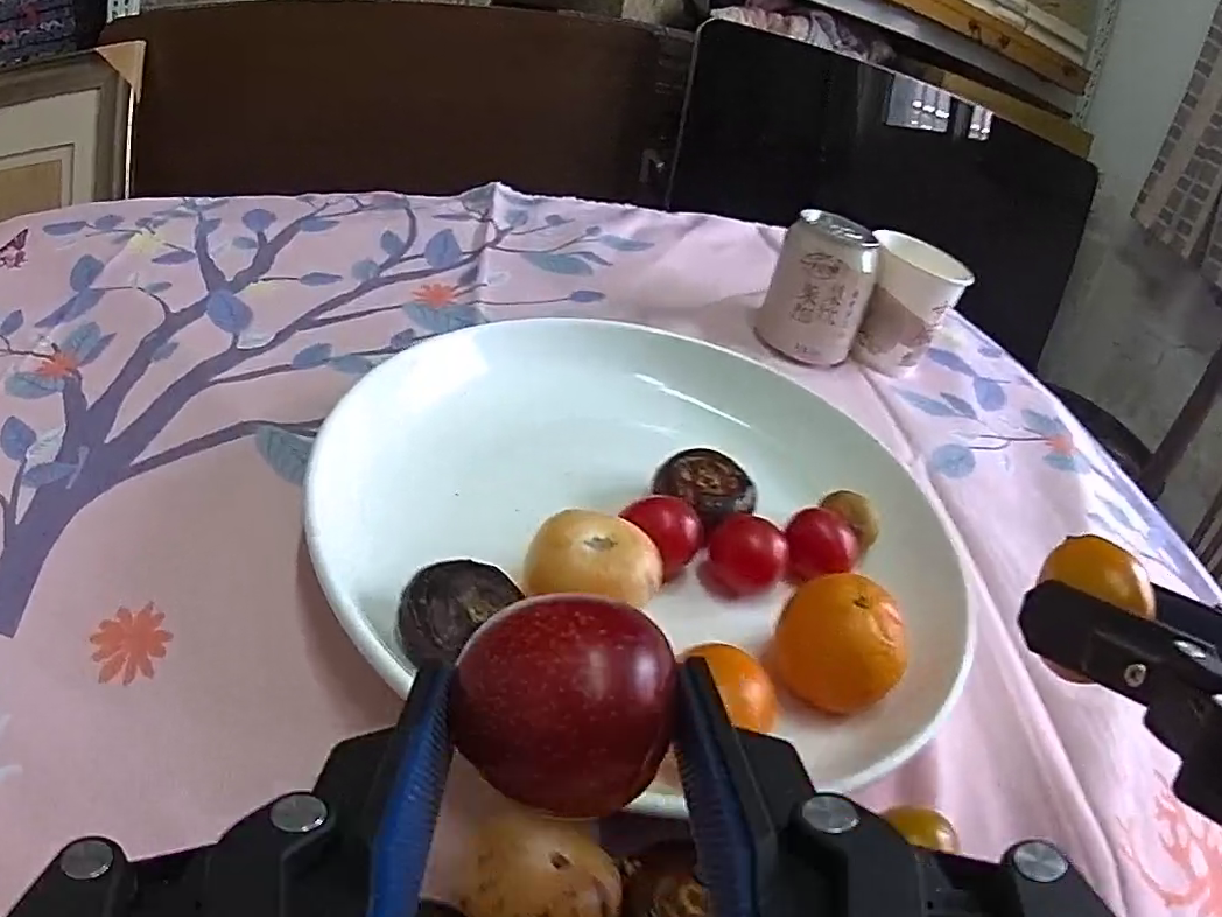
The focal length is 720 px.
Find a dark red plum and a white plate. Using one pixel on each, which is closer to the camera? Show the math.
Dark red plum: at (564, 721), depth ≈ 10.4 cm
White plate: at (454, 433), depth ≈ 29.9 cm
Comparison: 10.4 < 29.9
Answer: dark red plum
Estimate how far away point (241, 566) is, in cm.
24.1
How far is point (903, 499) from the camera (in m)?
0.296
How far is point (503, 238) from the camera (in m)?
0.492
